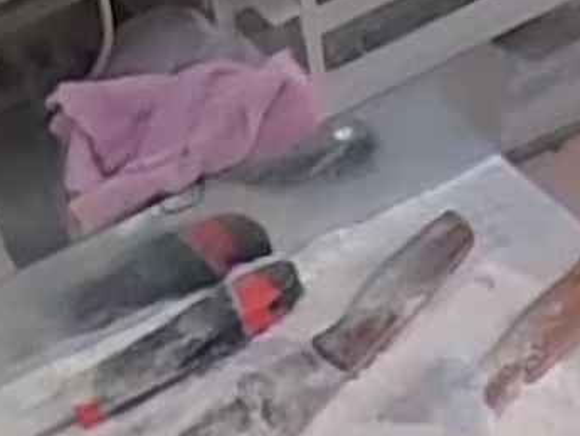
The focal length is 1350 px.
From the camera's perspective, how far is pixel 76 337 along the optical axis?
72.9cm

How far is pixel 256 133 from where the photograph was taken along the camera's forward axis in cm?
68.6

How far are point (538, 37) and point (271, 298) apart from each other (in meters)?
1.582

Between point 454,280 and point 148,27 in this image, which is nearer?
point 454,280

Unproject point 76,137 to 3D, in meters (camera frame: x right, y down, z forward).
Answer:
(-0.108, -0.041, 0.683)

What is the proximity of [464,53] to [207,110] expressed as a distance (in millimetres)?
1472

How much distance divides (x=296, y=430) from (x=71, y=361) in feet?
0.438

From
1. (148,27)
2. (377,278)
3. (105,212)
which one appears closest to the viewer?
(105,212)

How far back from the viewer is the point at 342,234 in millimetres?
783

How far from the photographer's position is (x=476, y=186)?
0.818 metres

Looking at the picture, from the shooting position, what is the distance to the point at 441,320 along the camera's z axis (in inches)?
28.58

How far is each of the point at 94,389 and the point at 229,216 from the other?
13.3 centimetres

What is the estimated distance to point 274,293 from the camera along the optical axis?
0.732m

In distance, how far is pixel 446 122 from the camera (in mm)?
836

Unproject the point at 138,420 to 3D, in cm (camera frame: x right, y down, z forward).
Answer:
(-7.9, 10.5, 69.9)

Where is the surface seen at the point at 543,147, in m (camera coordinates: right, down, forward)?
(0.402, -0.111, 2.174)

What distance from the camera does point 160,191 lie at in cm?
68.7

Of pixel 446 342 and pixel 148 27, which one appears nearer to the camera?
pixel 446 342

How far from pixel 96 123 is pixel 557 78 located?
1695 millimetres

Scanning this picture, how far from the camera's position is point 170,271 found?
75.3cm

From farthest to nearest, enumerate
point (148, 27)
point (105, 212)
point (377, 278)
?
point (148, 27) > point (377, 278) > point (105, 212)

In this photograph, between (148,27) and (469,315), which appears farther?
(148,27)

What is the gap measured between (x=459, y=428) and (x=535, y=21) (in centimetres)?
161.7
